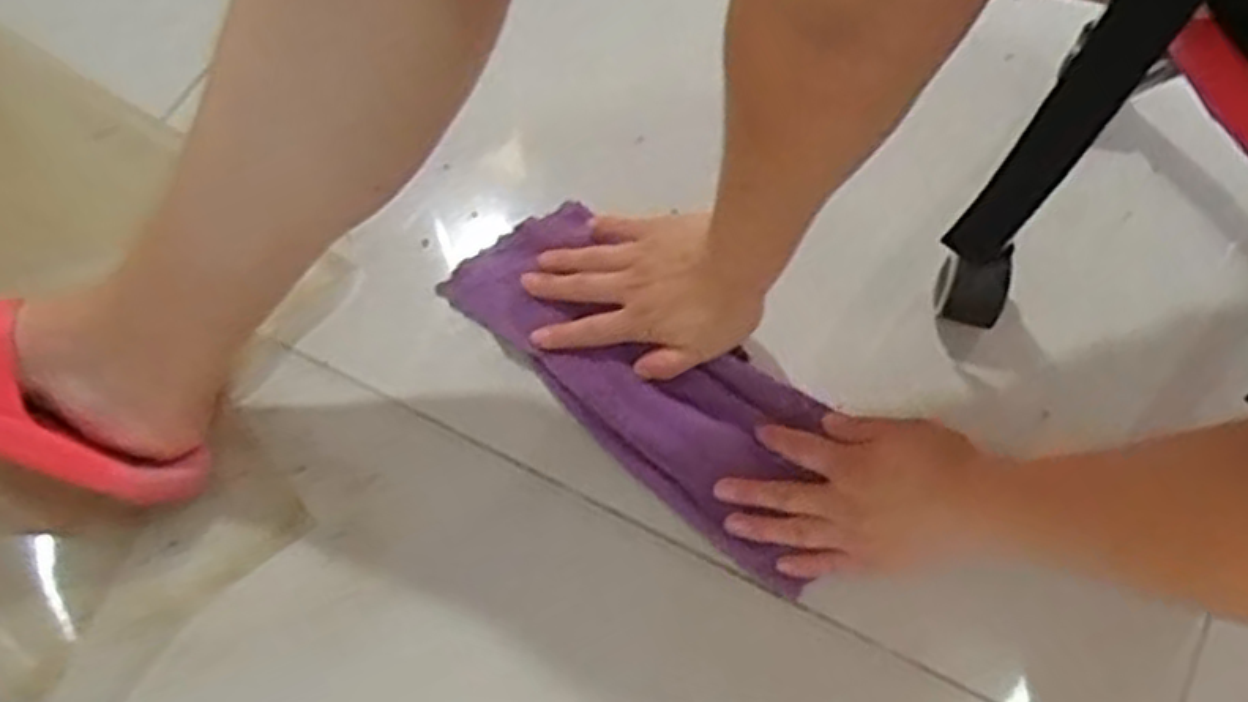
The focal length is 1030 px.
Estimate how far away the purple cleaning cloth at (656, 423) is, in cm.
69.8
